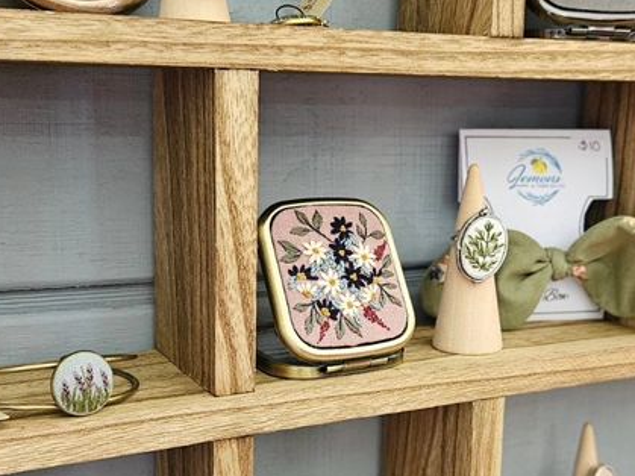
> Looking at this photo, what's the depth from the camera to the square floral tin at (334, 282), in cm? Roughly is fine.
Approximately 51 cm
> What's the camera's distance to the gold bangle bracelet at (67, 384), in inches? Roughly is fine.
Approximately 18 in
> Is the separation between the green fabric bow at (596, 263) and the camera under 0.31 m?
Nope
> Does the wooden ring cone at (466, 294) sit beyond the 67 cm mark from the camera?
Nope
